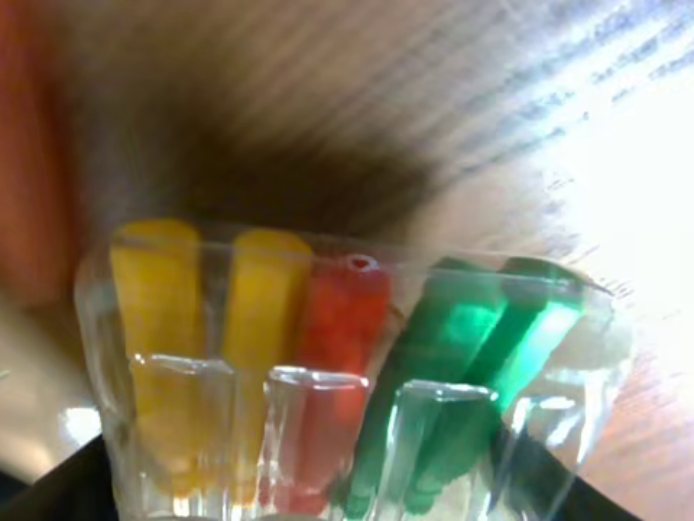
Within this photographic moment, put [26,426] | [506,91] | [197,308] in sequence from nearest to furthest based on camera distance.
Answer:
[197,308]
[506,91]
[26,426]

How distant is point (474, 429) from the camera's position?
0.068 meters

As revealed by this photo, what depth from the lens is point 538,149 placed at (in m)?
0.085

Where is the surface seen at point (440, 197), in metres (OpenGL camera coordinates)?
(0.017, 0.012, -0.089)

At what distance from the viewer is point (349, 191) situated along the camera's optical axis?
8.7 cm

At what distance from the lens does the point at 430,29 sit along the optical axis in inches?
2.83

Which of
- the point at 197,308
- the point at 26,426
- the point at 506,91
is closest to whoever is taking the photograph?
the point at 197,308

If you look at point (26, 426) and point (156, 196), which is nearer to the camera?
point (156, 196)

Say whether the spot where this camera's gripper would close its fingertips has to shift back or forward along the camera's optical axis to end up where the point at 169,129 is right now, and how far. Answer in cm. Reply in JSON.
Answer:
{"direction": "back", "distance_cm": 1.8}

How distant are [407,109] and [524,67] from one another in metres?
0.019

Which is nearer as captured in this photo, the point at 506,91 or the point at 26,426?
the point at 506,91

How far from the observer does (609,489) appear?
16.0 cm

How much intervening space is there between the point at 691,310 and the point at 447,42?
0.285 feet

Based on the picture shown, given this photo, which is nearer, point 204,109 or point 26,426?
point 204,109

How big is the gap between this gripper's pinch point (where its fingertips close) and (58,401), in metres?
0.067

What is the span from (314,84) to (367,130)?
1.2cm

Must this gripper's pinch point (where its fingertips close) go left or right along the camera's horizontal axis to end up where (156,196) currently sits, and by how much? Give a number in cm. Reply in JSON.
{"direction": "left", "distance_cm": 2.6}

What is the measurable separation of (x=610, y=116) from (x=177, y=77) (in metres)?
0.072

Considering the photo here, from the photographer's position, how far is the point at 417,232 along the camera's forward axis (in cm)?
9.3

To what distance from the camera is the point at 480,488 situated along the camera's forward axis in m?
0.073

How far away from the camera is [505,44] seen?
74mm

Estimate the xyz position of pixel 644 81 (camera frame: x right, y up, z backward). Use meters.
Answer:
(0.048, 0.029, -0.080)

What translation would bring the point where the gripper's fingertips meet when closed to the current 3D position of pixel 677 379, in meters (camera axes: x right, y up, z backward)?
(0.093, 0.004, -0.033)

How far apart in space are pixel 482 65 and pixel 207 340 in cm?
5.9

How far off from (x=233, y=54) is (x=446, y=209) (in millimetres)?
47

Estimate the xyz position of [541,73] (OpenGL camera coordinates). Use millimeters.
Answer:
(31, 30, -77)

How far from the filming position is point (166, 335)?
5.9 cm
